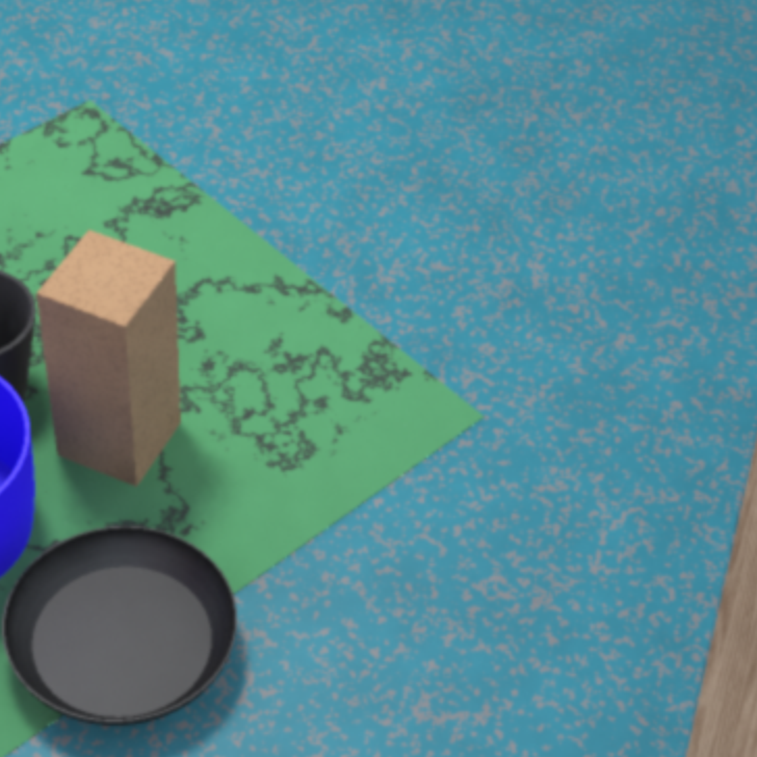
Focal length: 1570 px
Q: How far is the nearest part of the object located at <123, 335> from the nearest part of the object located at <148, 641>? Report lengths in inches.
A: roughly 2 inches
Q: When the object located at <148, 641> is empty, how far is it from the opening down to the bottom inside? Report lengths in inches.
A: roughly 1 inch
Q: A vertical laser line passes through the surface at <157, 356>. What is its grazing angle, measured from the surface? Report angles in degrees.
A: roughly 0 deg
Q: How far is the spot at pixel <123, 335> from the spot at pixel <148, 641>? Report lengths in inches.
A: roughly 7 inches
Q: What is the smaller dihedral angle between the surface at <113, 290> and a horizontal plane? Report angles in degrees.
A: roughly 0 deg
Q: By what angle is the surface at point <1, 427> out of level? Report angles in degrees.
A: roughly 86 deg
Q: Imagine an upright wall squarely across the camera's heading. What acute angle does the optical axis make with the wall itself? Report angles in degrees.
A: roughly 43 deg
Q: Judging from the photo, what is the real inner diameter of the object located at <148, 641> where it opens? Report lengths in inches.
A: roughly 5 inches
